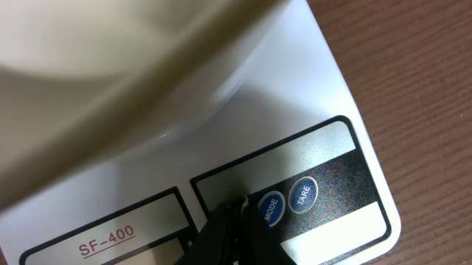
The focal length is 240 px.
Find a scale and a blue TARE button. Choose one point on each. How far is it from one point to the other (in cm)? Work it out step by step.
Scale: pixel (281, 150), depth: about 9.6 cm
Blue TARE button: pixel (304, 192), depth: about 9.7 cm
Difference in the image plane: about 2.0 cm
Depth difference = 9.7 - 9.6 = 0.1 cm
Distance = sqrt(difference in the image plane^2 + depth difference^2) = sqrt(2.0^2 + 0.1^2) = 2.0 cm
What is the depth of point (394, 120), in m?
0.12
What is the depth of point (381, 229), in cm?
9.9
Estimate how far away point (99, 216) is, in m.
0.10
